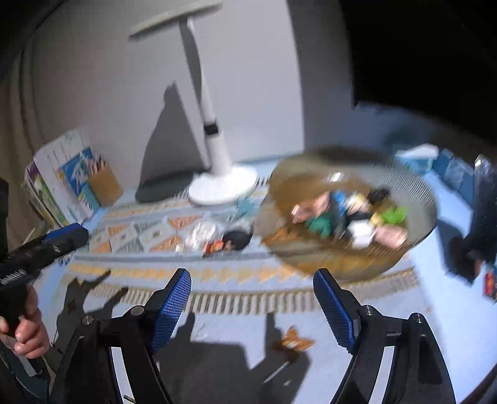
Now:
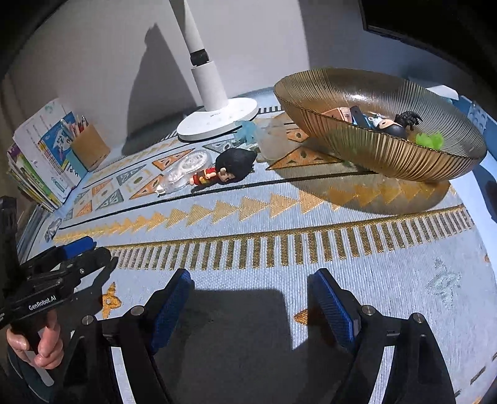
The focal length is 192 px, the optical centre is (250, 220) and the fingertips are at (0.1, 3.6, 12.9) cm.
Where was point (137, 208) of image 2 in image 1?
[158, 261]
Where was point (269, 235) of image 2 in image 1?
[258, 293]
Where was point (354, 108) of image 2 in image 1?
[333, 193]
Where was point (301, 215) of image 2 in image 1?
[281, 281]
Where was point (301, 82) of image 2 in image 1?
[292, 171]
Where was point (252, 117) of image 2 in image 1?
[251, 191]
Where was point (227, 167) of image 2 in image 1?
[232, 241]
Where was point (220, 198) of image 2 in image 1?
[225, 264]
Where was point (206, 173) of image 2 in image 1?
[215, 244]
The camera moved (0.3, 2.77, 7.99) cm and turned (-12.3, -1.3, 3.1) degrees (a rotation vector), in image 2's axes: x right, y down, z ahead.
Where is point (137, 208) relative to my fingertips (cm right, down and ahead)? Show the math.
Same point in image 1: (158, 261)
Lens distortion: too large to triangulate
Estimated depth ≈ 21.9 cm
Right of the camera ≈ -14.8 cm
Down from the camera ≈ -1.5 cm
Offset = (right, down, depth) − fingertips = (-14.8, -1.5, 21.9) − (0.1, 3.6, 12.9) = (-14.9, -5.1, 9.0) cm
Would the fingertips close on that exact spot? no
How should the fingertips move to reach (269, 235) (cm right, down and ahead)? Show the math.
Same point in image 1: (258, 293)
Lens distortion: too large to triangulate
Estimated depth ≈ 15.0 cm
Right of the camera = (x − centre x) × depth / focal length = (269 − 250) × 15.0 / 192 = 1.5 cm
Down from the camera = (y − centre y) × depth / focal length = (235 − 220) × 15.0 / 192 = 1.2 cm
Offset = (right, down, depth) − fingertips = (1.5, 1.2, 15.0) − (0.1, 3.6, 12.9) = (1.4, -2.4, 2.1) cm
Would the fingertips close on that exact spot? no
